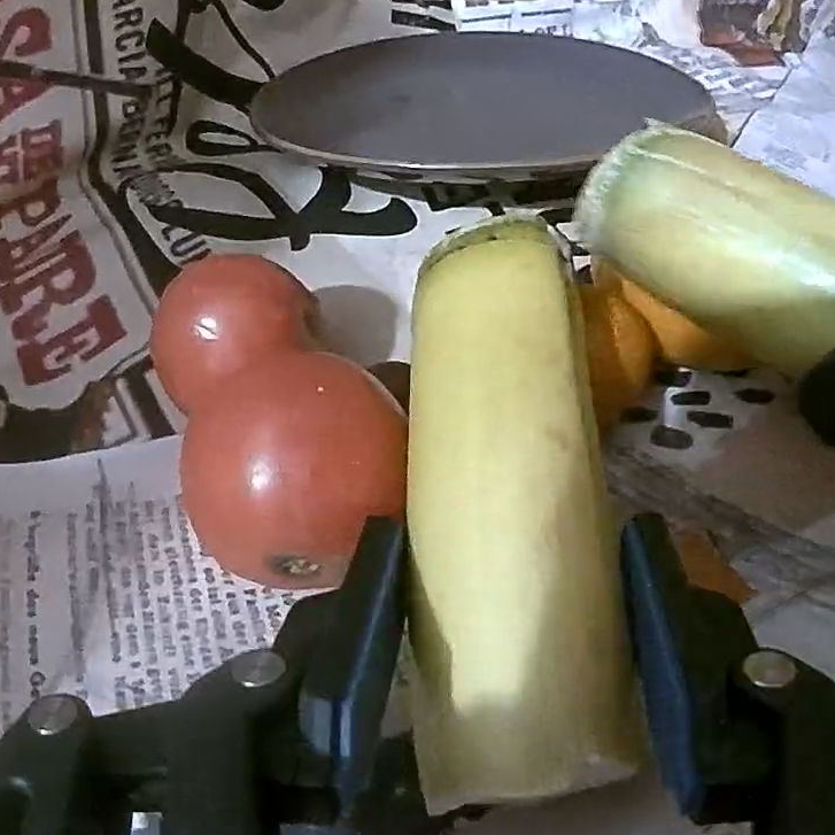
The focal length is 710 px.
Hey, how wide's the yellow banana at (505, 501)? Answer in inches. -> 1.3 in
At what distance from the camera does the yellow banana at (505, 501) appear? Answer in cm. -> Around 10.6 cm.
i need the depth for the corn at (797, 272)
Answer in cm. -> That's 11.8 cm.
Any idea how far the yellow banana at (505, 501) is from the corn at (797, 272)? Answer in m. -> 0.064 m or so.
